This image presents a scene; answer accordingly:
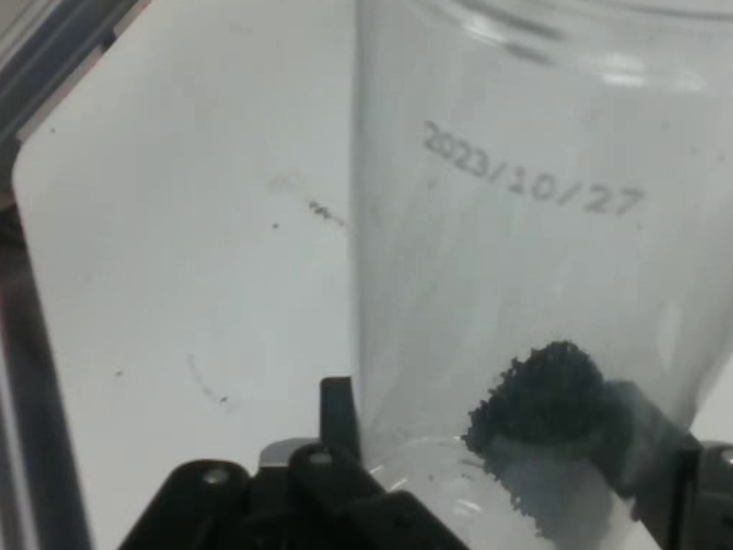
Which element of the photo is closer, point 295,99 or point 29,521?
point 295,99

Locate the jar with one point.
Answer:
(566, 172)

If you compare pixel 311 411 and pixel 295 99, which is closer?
pixel 311 411

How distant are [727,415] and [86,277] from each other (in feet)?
1.351

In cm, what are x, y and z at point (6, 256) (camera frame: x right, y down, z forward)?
(-37.3, -1.9, 90.4)

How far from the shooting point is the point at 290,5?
555 mm

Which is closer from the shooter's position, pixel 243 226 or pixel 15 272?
pixel 243 226

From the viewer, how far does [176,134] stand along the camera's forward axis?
57.9 cm

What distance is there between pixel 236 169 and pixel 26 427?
0.334 metres

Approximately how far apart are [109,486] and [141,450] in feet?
0.097

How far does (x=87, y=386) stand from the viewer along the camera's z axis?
54.5 cm

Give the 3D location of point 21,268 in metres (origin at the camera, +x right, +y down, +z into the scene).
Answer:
(-0.369, -0.007, 0.931)

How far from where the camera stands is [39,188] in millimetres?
658

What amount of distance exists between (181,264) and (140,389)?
0.258 ft

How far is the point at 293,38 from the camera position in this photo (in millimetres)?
542

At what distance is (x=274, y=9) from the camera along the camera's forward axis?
56.2cm

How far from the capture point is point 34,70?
2.833 ft

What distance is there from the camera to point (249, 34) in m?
0.569
